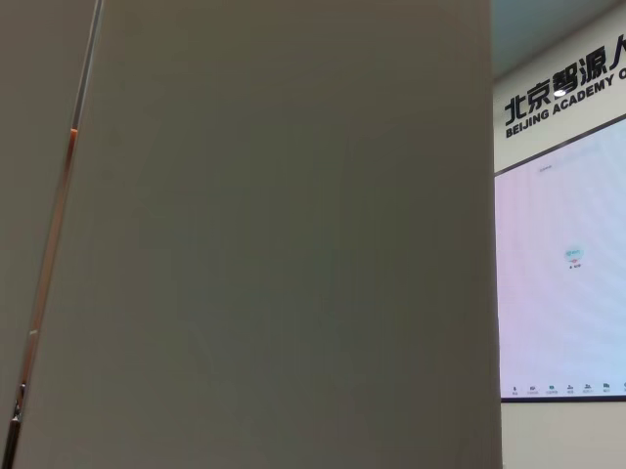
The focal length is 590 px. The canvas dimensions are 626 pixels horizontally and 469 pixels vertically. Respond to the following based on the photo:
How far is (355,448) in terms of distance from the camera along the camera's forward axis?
0.473 meters

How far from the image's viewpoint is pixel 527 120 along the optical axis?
6149mm

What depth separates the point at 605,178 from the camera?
503.3 cm

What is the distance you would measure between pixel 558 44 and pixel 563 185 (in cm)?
156.0

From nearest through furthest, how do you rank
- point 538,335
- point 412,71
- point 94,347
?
point 94,347
point 412,71
point 538,335

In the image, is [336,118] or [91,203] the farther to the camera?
[336,118]

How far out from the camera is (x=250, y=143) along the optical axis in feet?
1.548

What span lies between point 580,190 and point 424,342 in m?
5.220

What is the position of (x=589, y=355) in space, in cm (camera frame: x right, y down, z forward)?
(220.0, 97.4, 488.2)

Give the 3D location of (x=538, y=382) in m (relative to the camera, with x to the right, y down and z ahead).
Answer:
(1.977, 1.327, 5.402)

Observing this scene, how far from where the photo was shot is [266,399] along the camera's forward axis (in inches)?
17.26

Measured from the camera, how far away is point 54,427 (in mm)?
362

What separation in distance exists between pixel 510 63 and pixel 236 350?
645.6 cm

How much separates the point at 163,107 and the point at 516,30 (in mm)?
5889

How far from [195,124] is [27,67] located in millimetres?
116

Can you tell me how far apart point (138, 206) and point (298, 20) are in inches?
8.96

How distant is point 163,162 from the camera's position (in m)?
0.431

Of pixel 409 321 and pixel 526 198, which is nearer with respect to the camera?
pixel 409 321

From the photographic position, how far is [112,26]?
0.432m

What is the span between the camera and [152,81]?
0.439 m

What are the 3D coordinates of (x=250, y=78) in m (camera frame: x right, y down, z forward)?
(-0.056, -0.129, 0.484)

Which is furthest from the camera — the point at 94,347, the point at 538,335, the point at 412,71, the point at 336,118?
the point at 538,335

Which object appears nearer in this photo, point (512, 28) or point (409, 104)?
point (409, 104)
